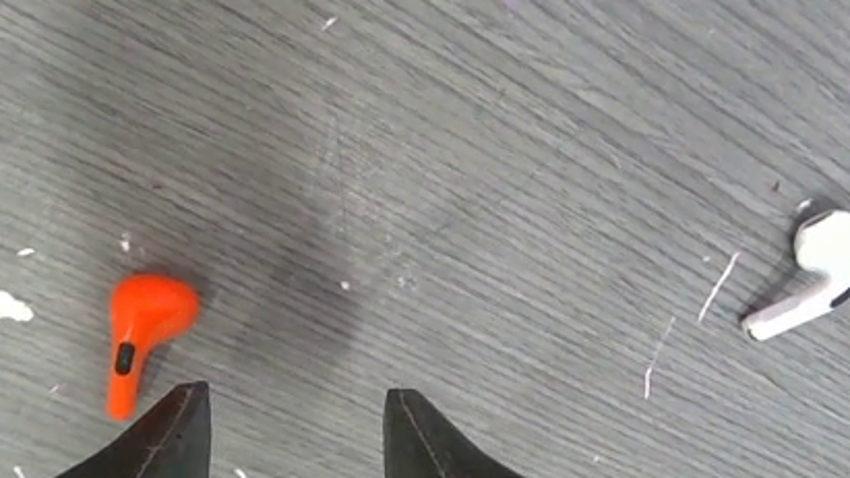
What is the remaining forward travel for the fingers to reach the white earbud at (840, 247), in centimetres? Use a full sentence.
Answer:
Counting only the direction the gripper points, the white earbud at (840, 247) is ahead of the jaw tips by 3.9 cm.
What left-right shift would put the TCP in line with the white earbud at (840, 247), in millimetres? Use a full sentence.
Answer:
The side offset from the fingertips to the white earbud at (840, 247) works out to 117 mm to the right.
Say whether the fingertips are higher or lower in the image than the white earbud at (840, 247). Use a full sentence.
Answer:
In the image, the fingertips appear lower than the white earbud at (840, 247).
